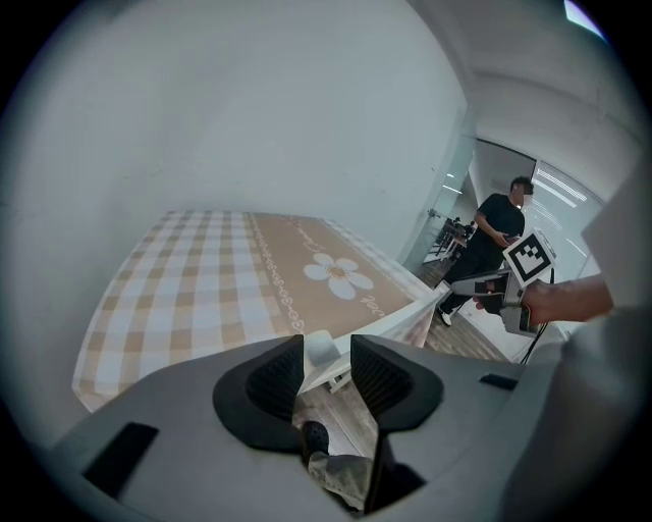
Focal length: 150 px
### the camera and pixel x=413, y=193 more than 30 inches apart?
yes

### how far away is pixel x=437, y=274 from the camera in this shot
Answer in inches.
105.8 inches

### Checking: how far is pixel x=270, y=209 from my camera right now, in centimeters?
67.1 centimeters

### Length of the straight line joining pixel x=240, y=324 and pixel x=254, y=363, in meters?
0.163 meters

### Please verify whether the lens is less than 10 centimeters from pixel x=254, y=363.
yes

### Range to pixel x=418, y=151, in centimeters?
96.9 centimeters

